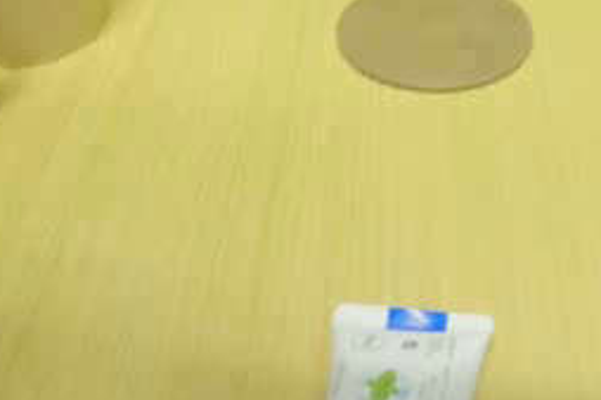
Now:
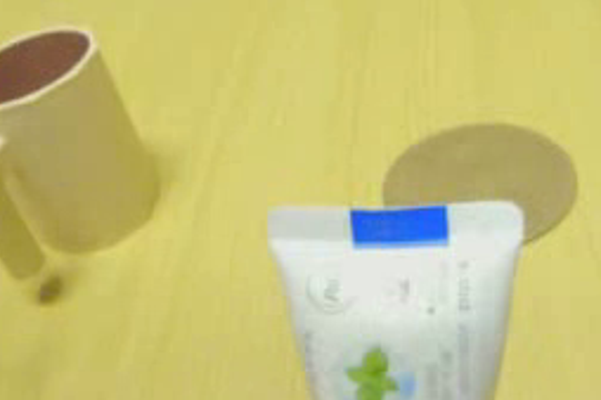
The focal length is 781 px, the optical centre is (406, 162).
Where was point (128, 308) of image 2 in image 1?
[62, 124]
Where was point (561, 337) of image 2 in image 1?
[503, 173]
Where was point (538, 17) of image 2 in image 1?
out of view
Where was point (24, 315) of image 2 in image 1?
out of view
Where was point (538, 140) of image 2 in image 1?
out of view
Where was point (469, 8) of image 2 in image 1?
out of view
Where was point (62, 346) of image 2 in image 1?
out of view
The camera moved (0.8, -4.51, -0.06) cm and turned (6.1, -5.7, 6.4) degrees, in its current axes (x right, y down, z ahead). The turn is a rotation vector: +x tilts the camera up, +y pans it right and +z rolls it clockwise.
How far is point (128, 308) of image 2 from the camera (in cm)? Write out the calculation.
Same point in image 1: (62, 124)
Lens distortion: too large to triangulate
Estimated depth: about 32.8 cm
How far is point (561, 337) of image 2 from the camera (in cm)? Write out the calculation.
Same point in image 1: (503, 173)
Lens distortion: too large to triangulate
Estimated depth: about 28.3 cm
